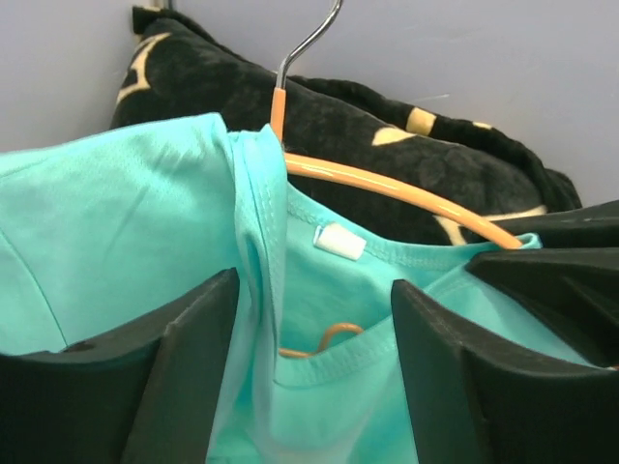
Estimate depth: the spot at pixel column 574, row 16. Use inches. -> 16.2 in
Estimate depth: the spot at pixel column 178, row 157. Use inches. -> 5.2 in
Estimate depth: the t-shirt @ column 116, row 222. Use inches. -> 5.5 in
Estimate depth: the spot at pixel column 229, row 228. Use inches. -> 5.7 in
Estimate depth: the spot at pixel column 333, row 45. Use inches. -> 21.3 in
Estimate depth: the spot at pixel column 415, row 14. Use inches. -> 18.7 in
